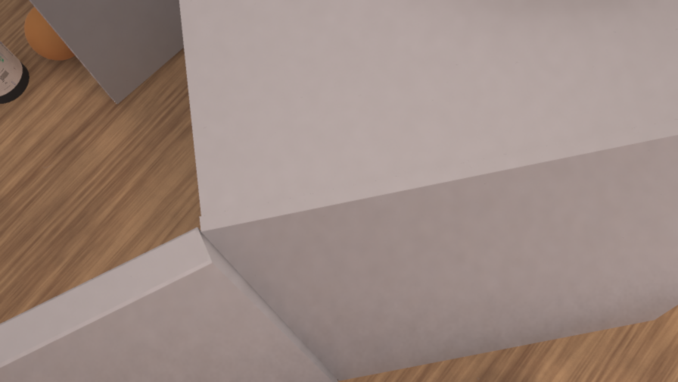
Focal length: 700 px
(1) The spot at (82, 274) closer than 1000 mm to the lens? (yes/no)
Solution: yes
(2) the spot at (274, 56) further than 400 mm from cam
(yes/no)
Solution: no
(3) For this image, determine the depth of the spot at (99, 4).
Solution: approx. 641 mm
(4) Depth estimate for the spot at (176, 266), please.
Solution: approx. 230 mm
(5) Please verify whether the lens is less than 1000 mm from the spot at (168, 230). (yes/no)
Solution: yes
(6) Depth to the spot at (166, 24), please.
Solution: approx. 723 mm
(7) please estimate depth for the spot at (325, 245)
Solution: approx. 269 mm
